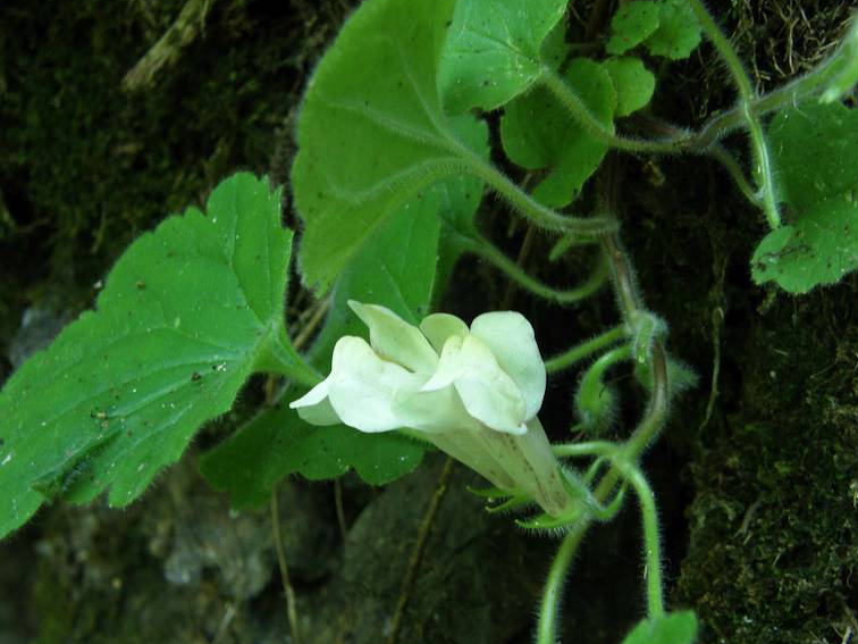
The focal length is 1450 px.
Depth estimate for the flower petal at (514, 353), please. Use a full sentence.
The flower petal at (514, 353) lies at roughly 0.156m from the camera.
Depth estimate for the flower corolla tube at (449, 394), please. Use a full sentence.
The flower corolla tube at (449, 394) lies at roughly 0.152m from the camera.
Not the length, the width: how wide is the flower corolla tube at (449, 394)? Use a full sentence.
A grasp on the flower corolla tube at (449, 394) requires a jaw opening of about 0.015m.
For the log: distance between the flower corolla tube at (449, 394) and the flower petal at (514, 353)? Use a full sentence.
The distance of the flower corolla tube at (449, 394) from the flower petal at (514, 353) is about 0.009m.
